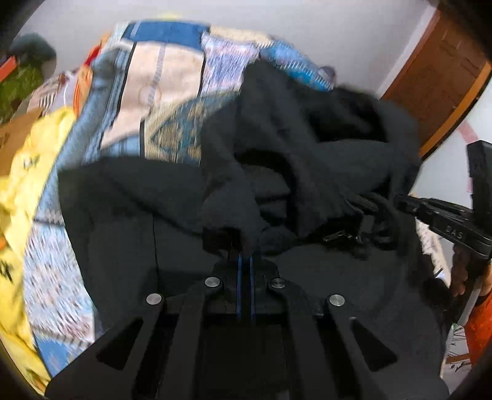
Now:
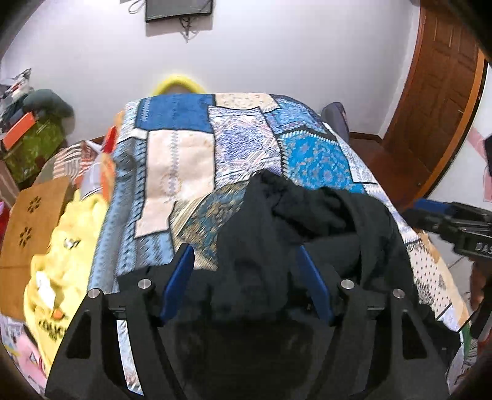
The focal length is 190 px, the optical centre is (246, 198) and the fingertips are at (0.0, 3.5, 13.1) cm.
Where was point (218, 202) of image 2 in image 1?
[203, 104]
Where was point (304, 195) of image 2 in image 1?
[319, 92]
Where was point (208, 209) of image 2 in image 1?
[190, 112]
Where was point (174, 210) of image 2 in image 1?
[150, 114]
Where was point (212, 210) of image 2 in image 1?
[195, 112]
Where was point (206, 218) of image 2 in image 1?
[186, 121]
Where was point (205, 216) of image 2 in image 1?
[185, 119]
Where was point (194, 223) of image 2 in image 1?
[171, 126]
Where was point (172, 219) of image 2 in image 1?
[146, 123]
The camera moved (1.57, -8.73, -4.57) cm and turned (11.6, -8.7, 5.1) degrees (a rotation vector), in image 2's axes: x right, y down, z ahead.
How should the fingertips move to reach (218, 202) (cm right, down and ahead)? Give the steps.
In image 1: (203, 104)
Lens distortion: too large to triangulate
Depth ≈ 32.7 cm
Right of the camera = (x - centre x) × depth / focal length = (218 - 246) × 32.7 / 190 = -4.8 cm
Down from the camera = (y - centre y) × depth / focal length = (202 - 198) × 32.7 / 190 = 0.7 cm
From the fingertips = (right, down, depth) - fingertips = (-4.8, 0.7, 32.7) - (0.0, 3.5, 13.1) = (-4.8, -2.8, 19.6) cm
Between the fingers? no
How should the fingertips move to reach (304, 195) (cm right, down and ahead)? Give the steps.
In image 1: (319, 92)
Lens distortion: too large to triangulate
Depth ≈ 25.9 cm
Right of the camera ≈ 8.2 cm
Down from the camera ≈ -0.4 cm
From the fingertips = (right, down, depth) - fingertips = (8.2, -0.4, 25.9) - (0.0, 3.5, 13.1) = (8.2, -3.9, 12.8) cm
Between the fingers? no
